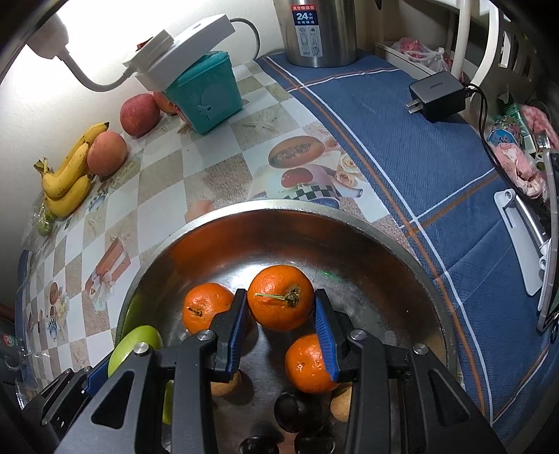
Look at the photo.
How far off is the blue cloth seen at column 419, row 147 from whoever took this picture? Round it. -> 0.17 metres or so.
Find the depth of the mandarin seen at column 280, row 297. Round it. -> Its depth is about 0.10 metres.
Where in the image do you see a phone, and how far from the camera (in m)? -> The camera can't see the phone from here.
